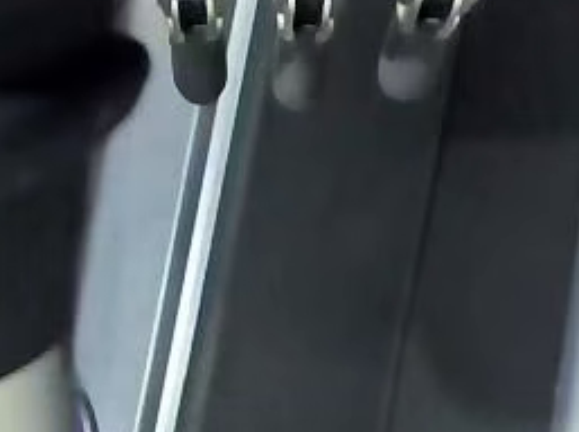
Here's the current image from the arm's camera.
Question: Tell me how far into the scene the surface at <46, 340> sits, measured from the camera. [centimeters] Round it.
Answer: 8

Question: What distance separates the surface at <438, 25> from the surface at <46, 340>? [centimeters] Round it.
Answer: 11

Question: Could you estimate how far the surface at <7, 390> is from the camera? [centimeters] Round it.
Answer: 7

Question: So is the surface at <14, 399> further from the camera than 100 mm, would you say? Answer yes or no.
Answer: no

